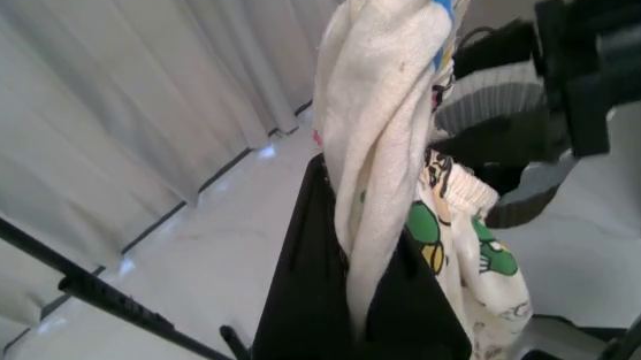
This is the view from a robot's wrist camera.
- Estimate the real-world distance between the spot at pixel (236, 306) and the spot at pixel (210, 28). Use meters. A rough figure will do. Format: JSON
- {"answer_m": 0.9}
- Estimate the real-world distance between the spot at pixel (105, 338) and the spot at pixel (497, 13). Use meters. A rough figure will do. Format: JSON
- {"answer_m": 2.0}
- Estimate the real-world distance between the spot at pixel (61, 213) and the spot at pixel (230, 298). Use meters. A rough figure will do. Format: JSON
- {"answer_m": 0.6}
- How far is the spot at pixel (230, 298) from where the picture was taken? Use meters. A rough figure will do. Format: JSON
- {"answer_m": 1.3}
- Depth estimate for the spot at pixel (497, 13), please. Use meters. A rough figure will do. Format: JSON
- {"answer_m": 1.5}
